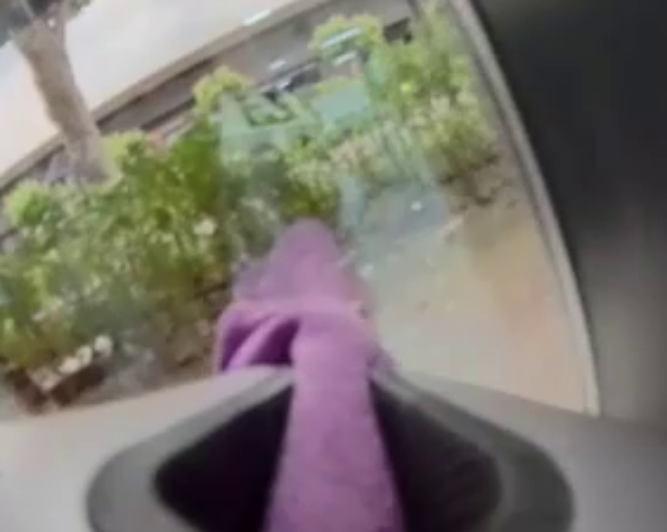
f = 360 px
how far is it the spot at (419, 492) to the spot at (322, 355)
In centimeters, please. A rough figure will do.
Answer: About 5 cm.
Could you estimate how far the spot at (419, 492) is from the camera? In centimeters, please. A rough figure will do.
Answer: About 9 cm.
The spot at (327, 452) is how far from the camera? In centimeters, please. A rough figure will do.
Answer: About 9 cm.
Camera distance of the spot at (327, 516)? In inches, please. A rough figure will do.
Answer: About 3 in.
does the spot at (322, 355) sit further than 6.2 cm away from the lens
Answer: Yep.
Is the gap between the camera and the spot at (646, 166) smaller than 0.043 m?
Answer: Nope.
